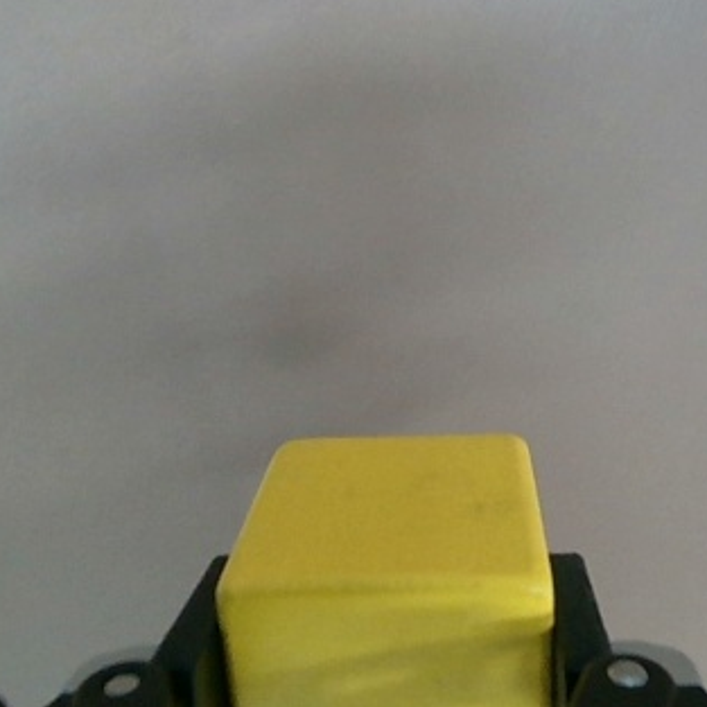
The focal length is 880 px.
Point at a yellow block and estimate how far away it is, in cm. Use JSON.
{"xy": [387, 599], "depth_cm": 12.8}
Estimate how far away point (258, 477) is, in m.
0.37
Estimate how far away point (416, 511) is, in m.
0.15
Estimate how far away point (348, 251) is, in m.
0.33
